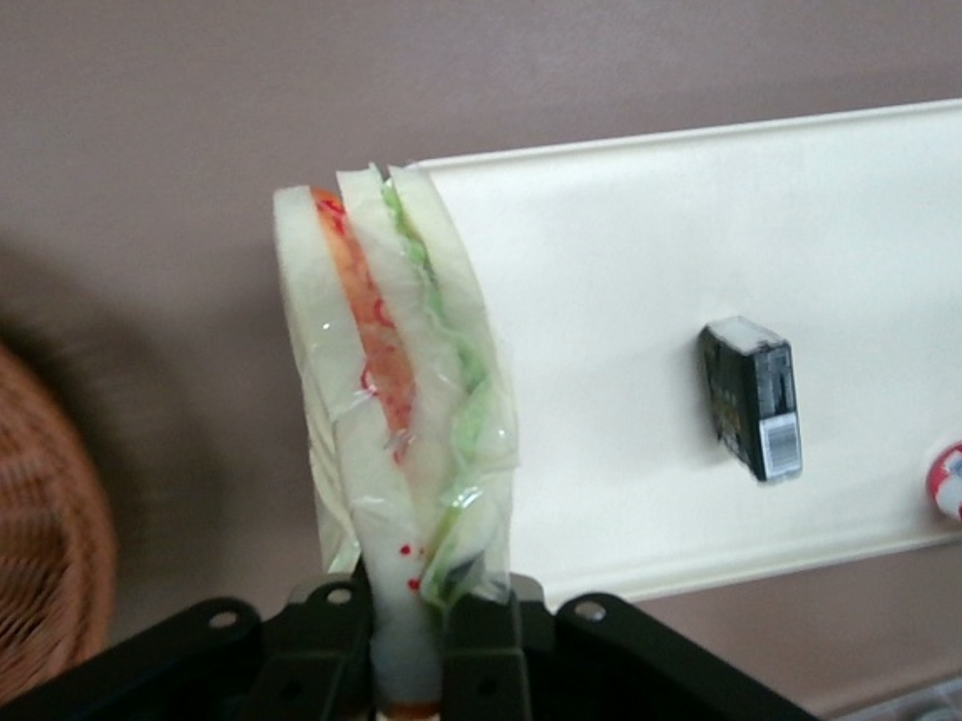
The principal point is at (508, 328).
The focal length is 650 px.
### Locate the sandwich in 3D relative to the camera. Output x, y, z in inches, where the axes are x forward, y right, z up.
(5.1, -0.9, -0.7)

